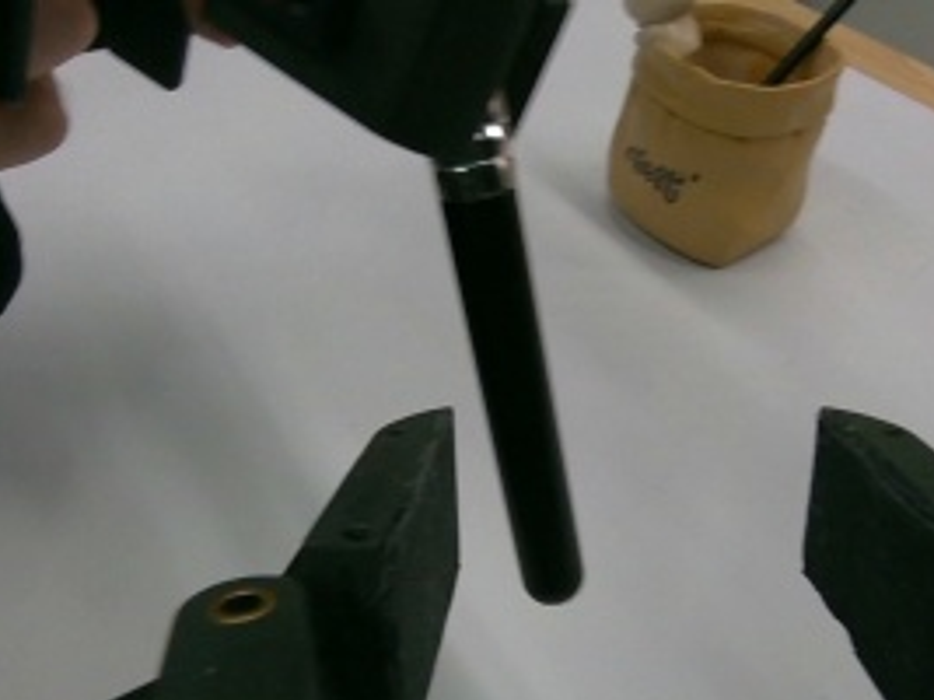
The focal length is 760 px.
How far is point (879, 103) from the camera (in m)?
0.426
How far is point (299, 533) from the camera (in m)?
0.221
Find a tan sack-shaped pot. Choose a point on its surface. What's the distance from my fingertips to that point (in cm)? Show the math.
Where the fingertips would meet: pixel (628, 463), depth ≈ 11.2 cm
Tan sack-shaped pot: pixel (715, 131), depth ≈ 27.4 cm
Forward = object depth − fingertip depth = 27.4 − 11.2 = 16.2 cm
Right of the fingertips ≈ 4.4 cm
Down from the fingertips ≈ -11.0 cm
Straight-line distance = √(forward² + right² + down²) = √(16.2² + 4.4² + (-11.0)²) = 20.1 cm
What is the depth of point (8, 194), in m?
0.323
